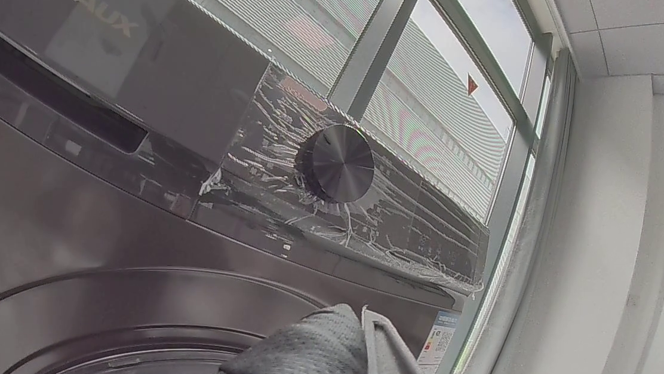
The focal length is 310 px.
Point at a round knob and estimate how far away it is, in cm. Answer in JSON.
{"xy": [334, 157], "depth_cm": 22.3}
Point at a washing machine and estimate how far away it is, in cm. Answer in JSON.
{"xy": [104, 195], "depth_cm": 14.8}
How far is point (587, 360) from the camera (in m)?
1.515
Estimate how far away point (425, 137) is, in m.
1.542
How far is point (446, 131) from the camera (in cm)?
164.8
